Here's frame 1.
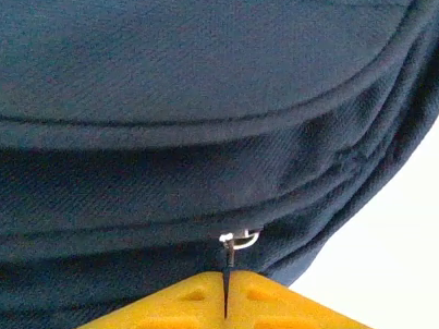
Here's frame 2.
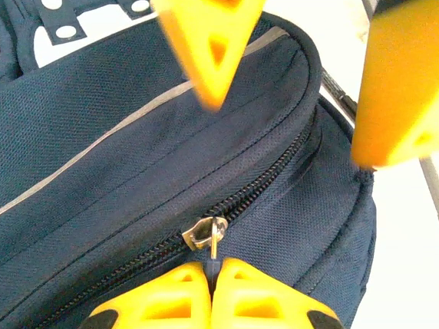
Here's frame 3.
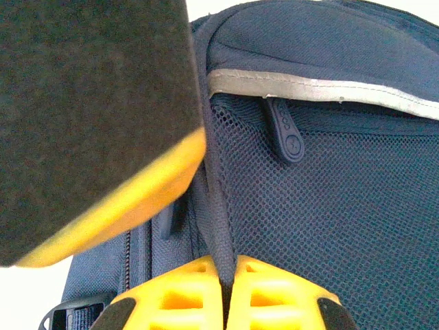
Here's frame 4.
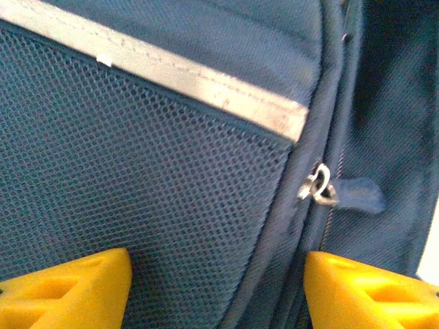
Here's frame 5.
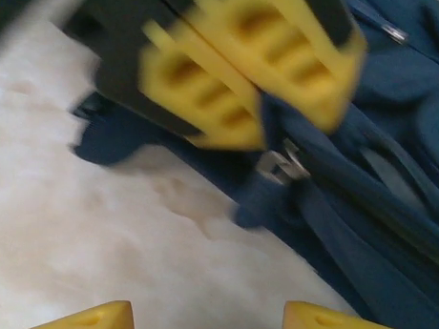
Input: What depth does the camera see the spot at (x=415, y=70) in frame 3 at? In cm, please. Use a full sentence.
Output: The photo places the spot at (x=415, y=70) in frame 3 at a depth of 15.1 cm.
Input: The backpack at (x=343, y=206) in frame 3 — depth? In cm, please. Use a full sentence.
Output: The distance between the camera and the backpack at (x=343, y=206) in frame 3 comes out to 13.3 cm.
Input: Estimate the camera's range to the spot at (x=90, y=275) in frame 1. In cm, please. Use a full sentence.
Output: From where the picture was taken, the spot at (x=90, y=275) in frame 1 is about 10.0 cm away.
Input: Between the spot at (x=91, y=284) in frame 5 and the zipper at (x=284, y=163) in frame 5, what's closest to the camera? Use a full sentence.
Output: Comparing the spot at (x=91, y=284) in frame 5 and the zipper at (x=284, y=163) in frame 5, the smaller distance from the camera belongs to the zipper at (x=284, y=163) in frame 5.
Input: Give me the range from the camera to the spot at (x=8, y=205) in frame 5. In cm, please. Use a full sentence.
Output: Seen from the camera, the spot at (x=8, y=205) in frame 5 lies at a depth of 20.2 cm.
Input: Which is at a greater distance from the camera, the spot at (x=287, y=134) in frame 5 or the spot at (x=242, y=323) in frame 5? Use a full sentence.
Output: Of the spot at (x=287, y=134) in frame 5 and the spot at (x=242, y=323) in frame 5, the one sitting further away is the spot at (x=242, y=323) in frame 5.
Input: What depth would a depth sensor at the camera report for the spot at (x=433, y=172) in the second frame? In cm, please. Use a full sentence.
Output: From where the picture was taken, the spot at (x=433, y=172) in the second frame is about 26.8 cm away.
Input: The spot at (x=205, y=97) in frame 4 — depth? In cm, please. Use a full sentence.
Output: The spot at (x=205, y=97) in frame 4 sits 8.7 cm from the camera.
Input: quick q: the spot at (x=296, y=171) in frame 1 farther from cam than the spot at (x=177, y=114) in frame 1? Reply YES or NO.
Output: YES
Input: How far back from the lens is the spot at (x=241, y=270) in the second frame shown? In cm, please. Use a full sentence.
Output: The camera is separated from the spot at (x=241, y=270) in the second frame shown by 8.4 cm.
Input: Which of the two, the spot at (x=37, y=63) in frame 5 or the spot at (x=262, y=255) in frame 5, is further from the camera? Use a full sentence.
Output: In terms of distance to the camera, between the spot at (x=37, y=63) in frame 5 and the spot at (x=262, y=255) in frame 5 the larger belongs to the spot at (x=37, y=63) in frame 5.
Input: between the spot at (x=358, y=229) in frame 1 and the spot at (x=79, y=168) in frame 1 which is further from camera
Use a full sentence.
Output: Depth comparison of the spot at (x=358, y=229) in frame 1 and the spot at (x=79, y=168) in frame 1: the farther is the spot at (x=358, y=229) in frame 1.
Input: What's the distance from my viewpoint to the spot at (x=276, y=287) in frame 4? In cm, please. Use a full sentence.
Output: From the lens, the spot at (x=276, y=287) in frame 4 is about 9.5 cm away.
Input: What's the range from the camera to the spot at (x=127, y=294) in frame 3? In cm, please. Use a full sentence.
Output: Relative to the camera, the spot at (x=127, y=294) in frame 3 sits at a depth of 6.6 cm.
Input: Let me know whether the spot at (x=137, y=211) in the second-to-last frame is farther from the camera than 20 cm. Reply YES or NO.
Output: NO
